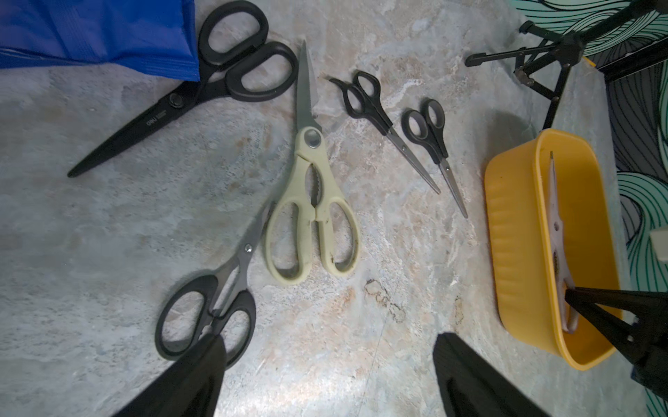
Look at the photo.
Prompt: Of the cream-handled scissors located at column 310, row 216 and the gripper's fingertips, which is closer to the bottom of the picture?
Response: The gripper's fingertips.

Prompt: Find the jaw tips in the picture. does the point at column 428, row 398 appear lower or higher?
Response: Lower.

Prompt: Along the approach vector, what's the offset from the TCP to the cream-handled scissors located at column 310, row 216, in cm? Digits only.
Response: 10.4

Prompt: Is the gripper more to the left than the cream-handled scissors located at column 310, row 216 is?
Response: Nope.

